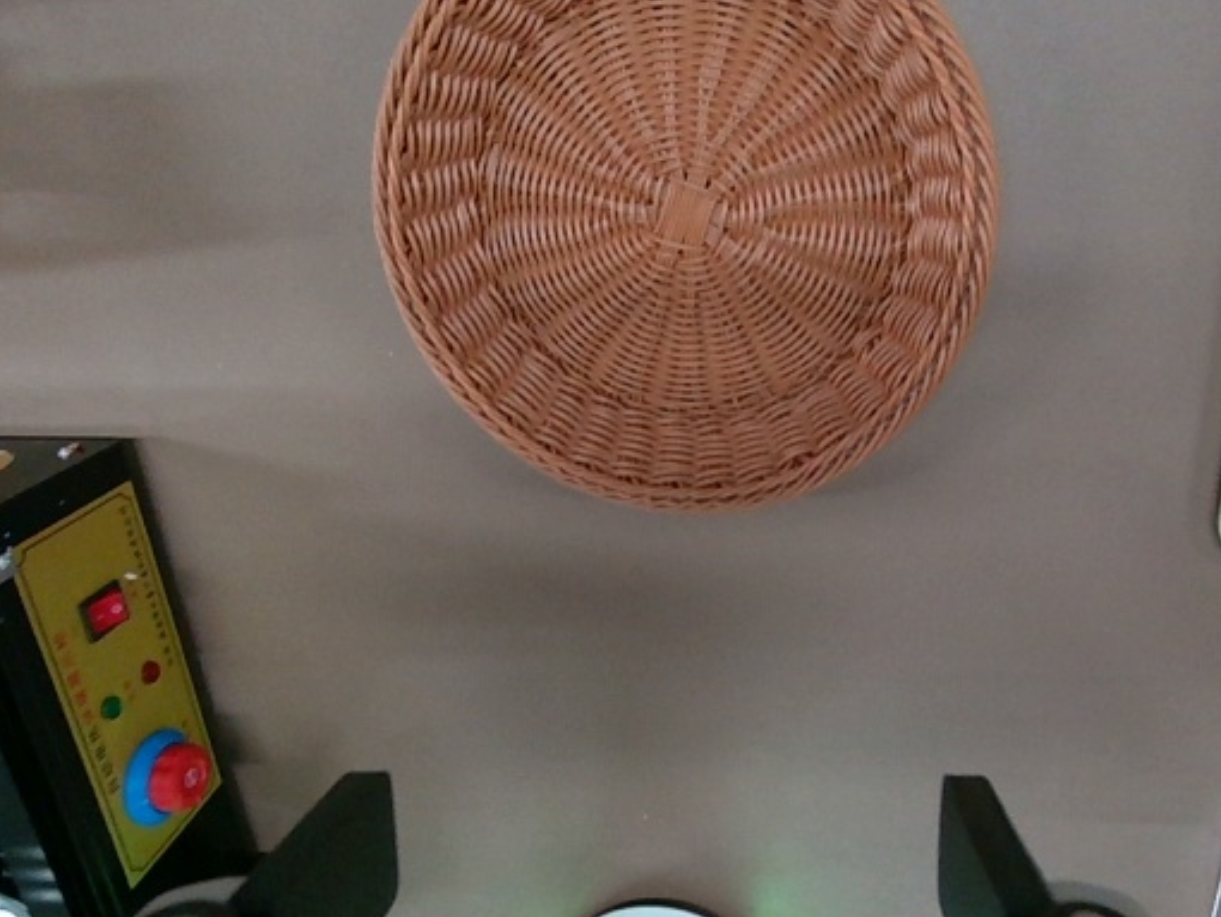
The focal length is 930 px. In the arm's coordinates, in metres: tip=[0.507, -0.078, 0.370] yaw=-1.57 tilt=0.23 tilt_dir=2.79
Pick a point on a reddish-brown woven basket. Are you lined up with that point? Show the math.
Reddish-brown woven basket: at (685, 168)
Where the gripper would land: (769, 339)
Offset right in the picture: about -0.041 m
Offset up in the picture: about 0.087 m
Picture right, in the arm's axes = (cos(yaw), sin(yaw)) = (cos(-1.57), sin(-1.57)) = (0.001, -1.000)
Picture up, in the arm's axes = (-sin(yaw), cos(yaw)) = (1.000, 0.001)
Move = offset right * picture right + offset up * picture up = -0.041 * (0.001, -1.000) + 0.087 * (1.000, 0.001) = (0.087, 0.041) m
New position = tip + move = (0.507, -0.078) + (0.087, 0.041) = (0.594, -0.037) m
Length of the move = sqrt(0.087^2 + 0.041^2) = 0.096 m
Lined up (within 0.02 m)? 0.096 >= 0.02, so no
